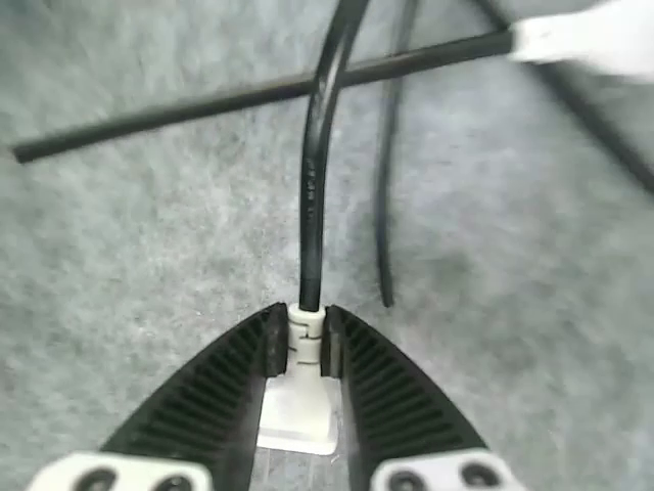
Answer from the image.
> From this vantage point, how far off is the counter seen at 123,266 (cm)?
14.4 centimeters
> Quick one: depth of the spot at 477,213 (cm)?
14.3 centimeters
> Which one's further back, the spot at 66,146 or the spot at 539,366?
the spot at 539,366
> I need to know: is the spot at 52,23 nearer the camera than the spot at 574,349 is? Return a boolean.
true
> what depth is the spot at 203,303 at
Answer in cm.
15.0 centimeters
